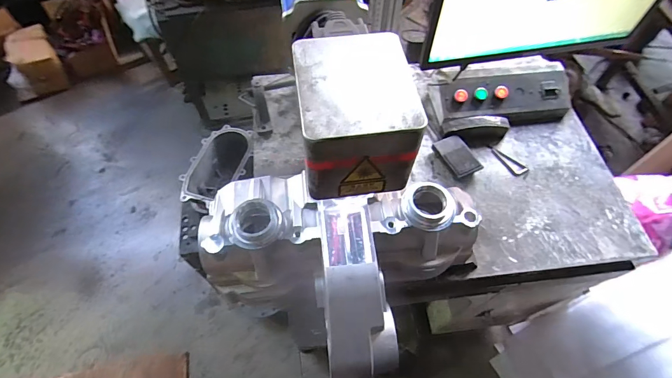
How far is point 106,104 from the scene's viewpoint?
2059 mm

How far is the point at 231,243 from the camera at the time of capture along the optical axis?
1.890ft

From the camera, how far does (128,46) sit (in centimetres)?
221.6

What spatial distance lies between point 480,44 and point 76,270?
1.747 metres

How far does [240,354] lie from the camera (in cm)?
137.5

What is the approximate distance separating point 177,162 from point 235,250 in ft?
4.566

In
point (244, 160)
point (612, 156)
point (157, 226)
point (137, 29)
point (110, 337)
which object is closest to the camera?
point (244, 160)

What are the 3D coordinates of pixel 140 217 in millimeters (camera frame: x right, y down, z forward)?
(-894, 132, 1673)

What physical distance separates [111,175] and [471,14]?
1.723 meters

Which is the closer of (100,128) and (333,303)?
(333,303)

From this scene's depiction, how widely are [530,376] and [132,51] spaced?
2549 millimetres

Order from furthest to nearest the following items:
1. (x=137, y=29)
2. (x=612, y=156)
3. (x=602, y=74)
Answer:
(x=602, y=74)
(x=612, y=156)
(x=137, y=29)

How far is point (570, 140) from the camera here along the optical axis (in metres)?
0.889

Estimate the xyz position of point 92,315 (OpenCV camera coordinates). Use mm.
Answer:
(-972, 507, 1463)

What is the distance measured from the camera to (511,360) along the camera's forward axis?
1189mm

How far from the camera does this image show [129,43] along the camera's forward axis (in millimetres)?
2228

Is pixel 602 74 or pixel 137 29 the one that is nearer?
pixel 137 29

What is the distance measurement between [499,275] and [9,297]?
1848 mm

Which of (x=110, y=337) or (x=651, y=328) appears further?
(x=110, y=337)

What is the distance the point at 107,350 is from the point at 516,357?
146.9 centimetres

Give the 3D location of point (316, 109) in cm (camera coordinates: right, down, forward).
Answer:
(-1.6, -6.4, 29.4)

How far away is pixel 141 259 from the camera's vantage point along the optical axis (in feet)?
5.191

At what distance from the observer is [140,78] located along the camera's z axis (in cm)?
215.2
